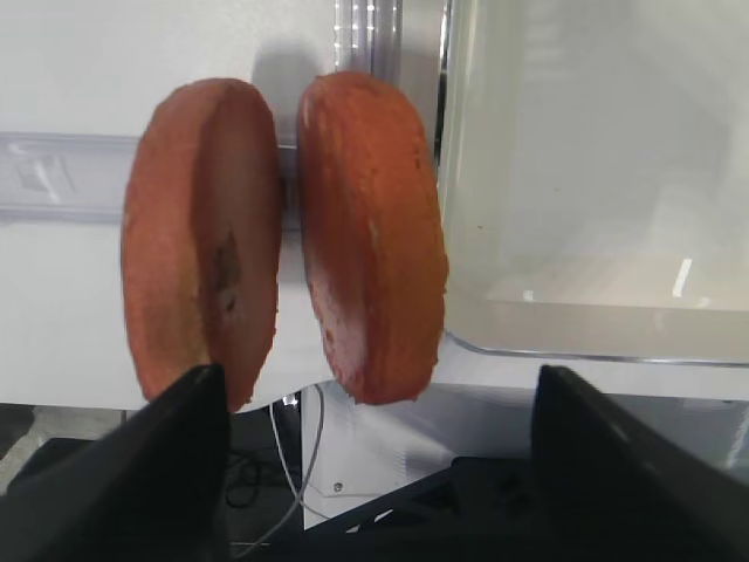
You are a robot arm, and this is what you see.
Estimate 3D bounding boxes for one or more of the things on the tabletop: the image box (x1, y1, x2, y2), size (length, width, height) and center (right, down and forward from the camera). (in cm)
- reddish-orange curved wedge: [298, 73, 448, 404], [8.4, 4.0, 9.6], [-0.3, -1.8, 16.8] cm

